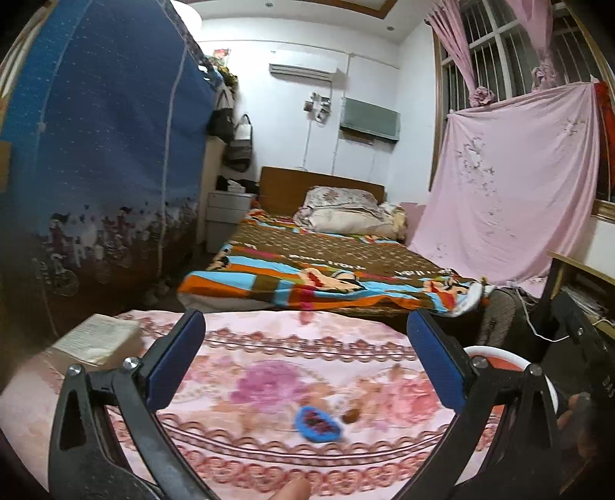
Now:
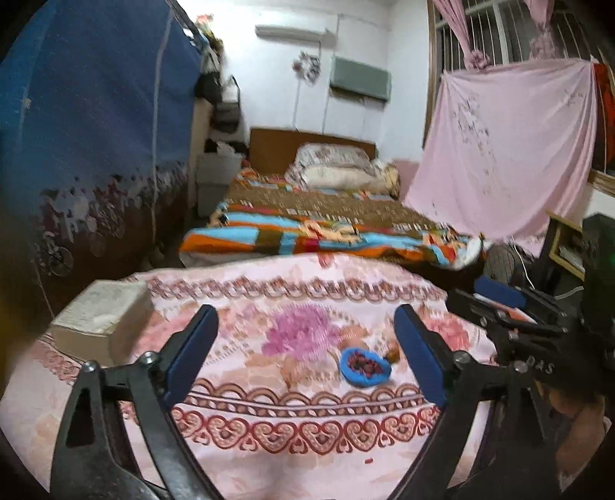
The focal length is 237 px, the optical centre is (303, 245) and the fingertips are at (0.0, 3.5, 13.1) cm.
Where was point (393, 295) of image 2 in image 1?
[368, 355]
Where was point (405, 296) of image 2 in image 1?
[380, 355]
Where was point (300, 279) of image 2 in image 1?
[277, 334]
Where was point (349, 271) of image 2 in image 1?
[328, 329]
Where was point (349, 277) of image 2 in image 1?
[326, 336]
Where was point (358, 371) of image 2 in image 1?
[312, 427]
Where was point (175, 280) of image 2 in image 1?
[167, 322]
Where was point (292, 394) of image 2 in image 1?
[246, 439]
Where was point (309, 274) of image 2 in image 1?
[288, 330]
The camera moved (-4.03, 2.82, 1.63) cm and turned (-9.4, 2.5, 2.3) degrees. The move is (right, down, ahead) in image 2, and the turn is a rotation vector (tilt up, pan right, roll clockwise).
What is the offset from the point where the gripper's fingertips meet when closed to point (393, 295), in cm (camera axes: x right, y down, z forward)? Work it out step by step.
In image 1: (368, 355)
Lens distortion: significant, but it mostly cancels in the depth
Without the rotation = (368, 355) rotated by (9.4, -2.5, -2.3) degrees = (357, 308)
Parallax in x = 357 − 393 = -36 px
Pixels from centre = 357 − 303 = 54 px
Depth = (focal length × move right − pixels from centre × move ahead) / parallax = (237 × (-4.03) − 54 × 1.63) / (-36) = (-955.11 − 88.02) / (-36) = -1043.13 / (-36) = 29.0 cm
Right of the camera ≈ 11.9 cm
Down from the camera ≈ 6.6 cm
From the fingertips = (right, down, depth) − fingertips = (11.9, 6.6, 29.0) − (0.0, 3.5, 13.1) = (11.9, 3.1, 15.9) cm
Would the fingertips close on that exact spot? no
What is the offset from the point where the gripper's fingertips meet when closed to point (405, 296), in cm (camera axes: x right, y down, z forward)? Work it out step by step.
In image 1: (380, 355)
Lens distortion: significant, but it mostly cancels in the depth
Without the rotation = (380, 355) rotated by (9.4, -2.5, -2.3) degrees = (368, 307)
Parallax in x = 368 − 405 = -37 px
Pixels from centre = 368 − 303 = 65 px
Depth = (focal length × move right − pixels from centre × move ahead) / parallax = (237 × (-4.03) − 65 × 1.63) / (-37) = (-955.11 − 105.95) / (-37) = -1061.06 / (-37) = 28.7 cm
Right of the camera ≈ 13.4 cm
Down from the camera ≈ 6.7 cm
From the fingertips = (right, down, depth) − fingertips = (13.4, 6.7, 28.7) − (0.0, 3.5, 13.1) = (13.4, 3.2, 15.6) cm
Would the fingertips close on that exact spot? no
